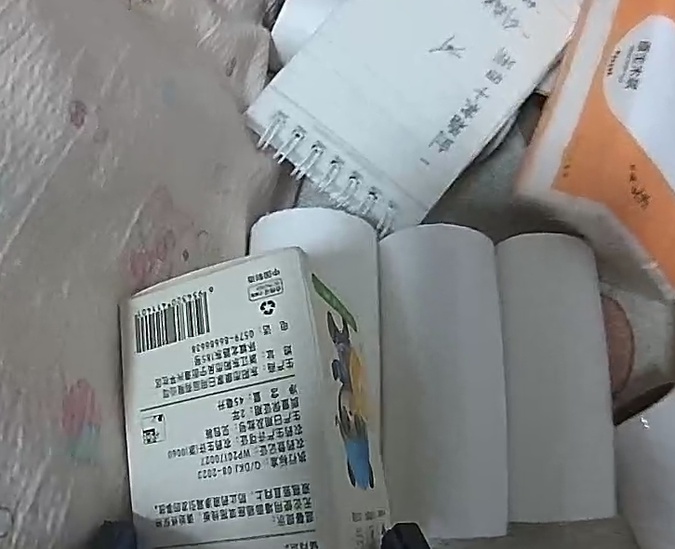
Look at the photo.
more distant: the surface at column 369, row 20 or the surface at column 333, row 493 = the surface at column 369, row 20
distance between the surface at column 369, row 20 and the surface at column 623, row 266 = 12 centimeters
greater camera distance (the surface at column 194, row 328, the surface at column 469, row 362) = the surface at column 469, row 362
true distance the surface at column 333, row 493 to the surface at column 469, row 362 = 8 centimeters
the surface at column 390, row 360 distance from lens = 17 centimeters
camera range to the surface at column 615, row 25 = 19 centimeters
